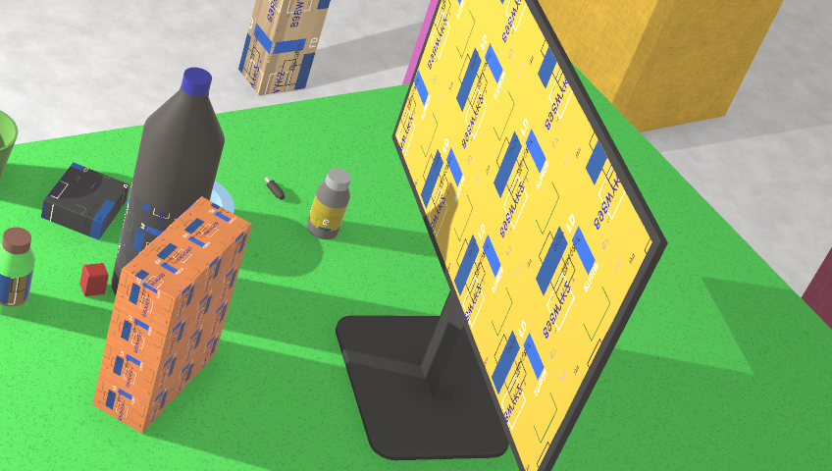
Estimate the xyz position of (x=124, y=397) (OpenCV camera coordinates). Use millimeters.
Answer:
(-308, 171, 1634)

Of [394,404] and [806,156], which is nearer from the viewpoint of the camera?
[394,404]

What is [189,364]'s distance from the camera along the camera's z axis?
1.690 m

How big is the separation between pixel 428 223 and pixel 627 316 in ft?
1.533

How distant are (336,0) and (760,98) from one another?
3.945 feet

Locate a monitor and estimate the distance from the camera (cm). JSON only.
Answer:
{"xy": [503, 248], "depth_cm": 160.6}

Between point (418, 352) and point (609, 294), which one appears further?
point (418, 352)

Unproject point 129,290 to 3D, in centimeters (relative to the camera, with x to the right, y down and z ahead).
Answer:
(-28.7, 5.5, 154.7)

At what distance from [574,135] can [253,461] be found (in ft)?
1.671

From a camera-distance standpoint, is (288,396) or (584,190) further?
(288,396)

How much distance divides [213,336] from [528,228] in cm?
39.6

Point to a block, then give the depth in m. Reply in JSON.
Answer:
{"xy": [93, 279], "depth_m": 1.764}

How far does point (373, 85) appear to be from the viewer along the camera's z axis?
3782 mm

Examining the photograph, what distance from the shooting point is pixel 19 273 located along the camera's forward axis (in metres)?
1.685

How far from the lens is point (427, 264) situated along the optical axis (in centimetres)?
199.2

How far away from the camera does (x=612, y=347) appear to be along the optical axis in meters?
1.401

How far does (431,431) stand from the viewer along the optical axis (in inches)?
69.27

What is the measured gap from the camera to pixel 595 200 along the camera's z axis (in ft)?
4.679

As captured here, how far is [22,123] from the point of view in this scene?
3311 mm
